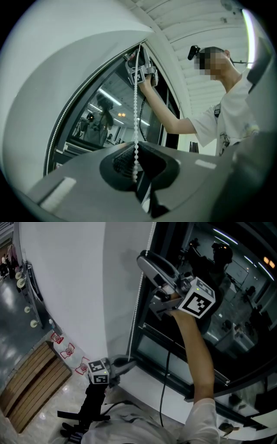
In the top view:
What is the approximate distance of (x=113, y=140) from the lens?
0.327 metres

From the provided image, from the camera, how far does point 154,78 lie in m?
0.293

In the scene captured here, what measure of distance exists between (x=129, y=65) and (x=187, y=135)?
3.158m

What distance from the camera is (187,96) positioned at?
155.9cm

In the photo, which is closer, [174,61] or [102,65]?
[102,65]

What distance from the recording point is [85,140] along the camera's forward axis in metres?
0.235

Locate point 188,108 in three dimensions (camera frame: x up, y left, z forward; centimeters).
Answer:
(7.0, -172.1, 183.5)

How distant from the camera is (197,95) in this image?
1.483m

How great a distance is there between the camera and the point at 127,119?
403 mm

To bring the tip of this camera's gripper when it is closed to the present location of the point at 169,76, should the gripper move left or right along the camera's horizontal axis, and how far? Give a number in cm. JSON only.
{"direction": "right", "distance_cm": 60.7}

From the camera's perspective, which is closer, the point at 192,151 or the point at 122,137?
the point at 122,137

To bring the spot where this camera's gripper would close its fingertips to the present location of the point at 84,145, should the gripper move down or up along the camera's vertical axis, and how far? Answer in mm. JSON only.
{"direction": "down", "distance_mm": 112}

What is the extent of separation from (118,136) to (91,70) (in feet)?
1.211

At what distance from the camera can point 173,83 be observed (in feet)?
3.958

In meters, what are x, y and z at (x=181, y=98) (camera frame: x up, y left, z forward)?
(0.311, -1.144, 1.476)

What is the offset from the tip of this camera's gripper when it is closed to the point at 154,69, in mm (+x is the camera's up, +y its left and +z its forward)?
(229, -66, 141)

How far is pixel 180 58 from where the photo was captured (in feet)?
3.135

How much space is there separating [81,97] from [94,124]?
0.133m

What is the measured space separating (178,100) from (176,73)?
28.22 inches

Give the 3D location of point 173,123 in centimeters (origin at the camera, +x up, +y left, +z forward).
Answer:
(-6.1, -17.3, 28.6)

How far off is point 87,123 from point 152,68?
372 millimetres

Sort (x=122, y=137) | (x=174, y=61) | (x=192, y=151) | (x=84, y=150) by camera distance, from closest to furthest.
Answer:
(x=84, y=150) → (x=122, y=137) → (x=174, y=61) → (x=192, y=151)

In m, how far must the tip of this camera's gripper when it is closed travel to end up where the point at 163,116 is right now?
0.218

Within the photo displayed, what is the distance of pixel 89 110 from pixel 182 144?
2.184m

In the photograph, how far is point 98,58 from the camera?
0.260 metres

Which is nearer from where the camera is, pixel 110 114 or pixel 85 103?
pixel 85 103

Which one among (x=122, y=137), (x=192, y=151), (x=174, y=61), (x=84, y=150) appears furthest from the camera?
(x=192, y=151)
